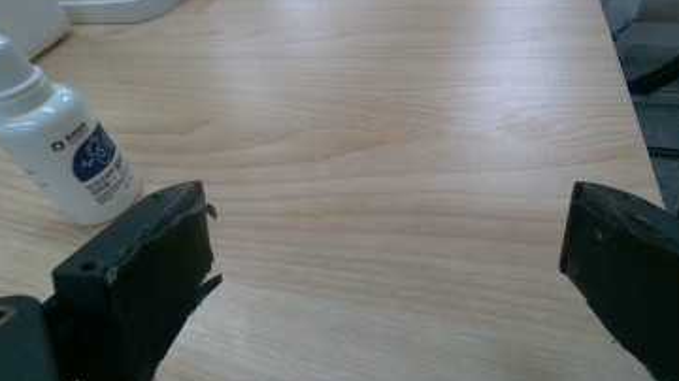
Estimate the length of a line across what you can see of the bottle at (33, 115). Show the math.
Physical size ~ 3.0 cm
Opposite edges: (1, 149), (65, 84)
Apparent size = sqrt((65 - 1)**2 + (149 - 84)**2) = 91 px
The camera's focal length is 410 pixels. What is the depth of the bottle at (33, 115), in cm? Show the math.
Depth = focal length * physical size / apparent size = 410 * 3.0 / 91 = 13.5 cm
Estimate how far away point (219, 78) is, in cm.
24.0
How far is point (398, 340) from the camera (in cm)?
12.0
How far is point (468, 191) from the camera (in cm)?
15.6
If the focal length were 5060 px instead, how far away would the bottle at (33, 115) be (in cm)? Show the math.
Depth = focal length * physical size / apparent size = 5060 * 3.0 / 91 = 166.8 cm
